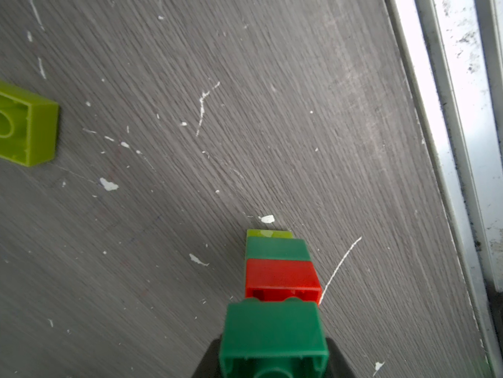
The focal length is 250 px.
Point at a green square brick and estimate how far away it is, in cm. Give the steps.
Pixel: (272, 347)
Edges: (222, 370), (324, 370)
Apparent span = 324 - 222 = 102 px
True span: about 2.9 cm
Distance = focal length * true span / apparent span = 250 * 2.9 / 102 = 7.1 cm
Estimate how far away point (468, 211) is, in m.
0.19
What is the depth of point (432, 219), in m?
0.19
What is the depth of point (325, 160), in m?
0.16
